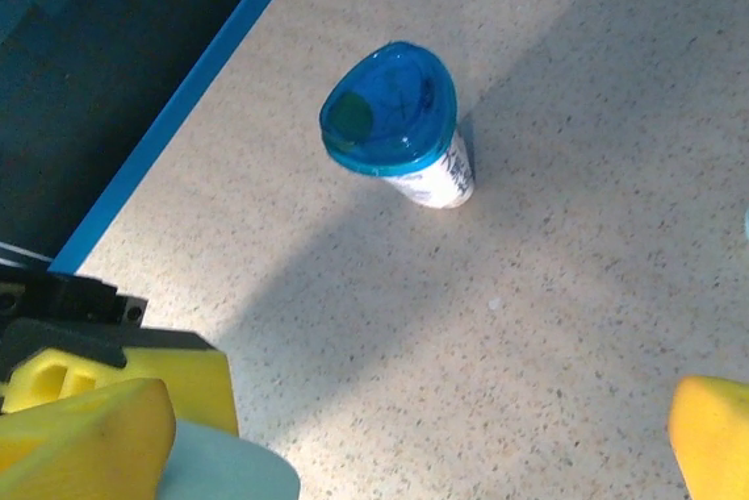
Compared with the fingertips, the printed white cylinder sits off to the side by 2.0 centimeters right.
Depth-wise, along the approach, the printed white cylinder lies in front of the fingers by 26.7 centimeters.
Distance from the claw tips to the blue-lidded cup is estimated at 26.6 centimeters.
